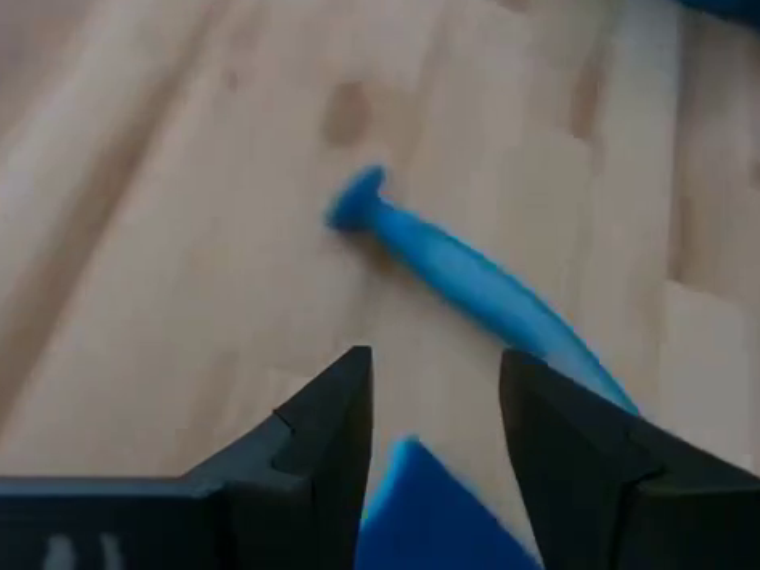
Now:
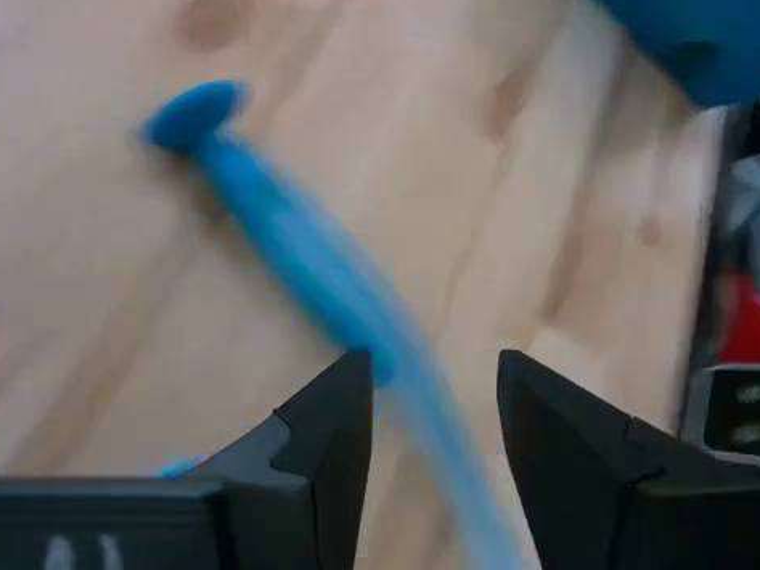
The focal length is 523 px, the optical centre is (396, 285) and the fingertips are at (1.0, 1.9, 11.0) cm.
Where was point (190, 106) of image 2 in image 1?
[351, 191]
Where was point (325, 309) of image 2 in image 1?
[479, 312]
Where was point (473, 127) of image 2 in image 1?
[561, 134]
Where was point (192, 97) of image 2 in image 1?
[351, 184]
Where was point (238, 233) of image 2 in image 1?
[405, 272]
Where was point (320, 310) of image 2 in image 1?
[476, 313]
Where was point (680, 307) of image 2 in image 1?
out of view
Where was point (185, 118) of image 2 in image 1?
[349, 201]
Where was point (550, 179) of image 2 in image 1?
[644, 155]
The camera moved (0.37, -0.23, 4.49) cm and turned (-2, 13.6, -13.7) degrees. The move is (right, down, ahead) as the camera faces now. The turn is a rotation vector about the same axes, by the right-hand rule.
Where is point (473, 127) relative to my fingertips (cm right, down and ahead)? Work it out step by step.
Same point in image 1: (561, 134)
Lens distortion: small
Without the rotation = (561, 134) rotated by (2, -13.6, 13.7) degrees = (465, 150)
Shift in y = 150 - 127 = 23 px
Pixels from centre = 150 - 285 = -135 px
Depth = (focal length * move down - pixels from centre * move ahead) / shift = (523 * (-0.23) - (-135) * 4.49) / 23 = (-120.29 - (-606.15)) / 23 = 485.86 / 23 = 21.1 cm
Right of the camera = (x - centre x) * depth / focal length = (473 - 396) * 21.1 / 523 = 3.1 cm
Down from the camera = (y - centre y) * depth / focal length = (127 - 285) * 21.1 / 523 = -6.4 cm
Offset = (right, down, depth) - fingertips = (3.1, -6.4, 21.1) - (1.0, 1.9, 11.0) = (2.1, -8.3, 10.1) cm
Would closing now pinch that exact spot? no
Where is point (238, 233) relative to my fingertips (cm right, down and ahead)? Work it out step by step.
Same point in image 1: (405, 272)
Lens distortion: small
Without the rotation = (405, 272) rotated by (2, -13.6, 13.7) degrees = (285, 241)
Shift in x = 285 - 238 = 47 px
Pixels from centre = 285 - 396 = -111 px
Depth = (focal length * move right - pixels from centre * move ahead) / shift = (523 * 0.37 - (-111) * 4.49) / 47 = (193.51 - (-498.39)) / 47 = 691.9 / 47 = 14.7 cm
Right of the camera = (x - centre x) * depth / focal length = (238 - 396) * 14.7 / 523 = -4.4 cm
Down from the camera = (y - centre y) * depth / focal length = (233 - 285) * 14.7 / 523 = -1.5 cm
Offset = (right, down, depth) - fingertips = (-4.4, -1.5, 14.7) - (1.0, 1.9, 11.0) = (-5.4, -3.4, 3.7) cm
Would closing now pinch that exact spot? no
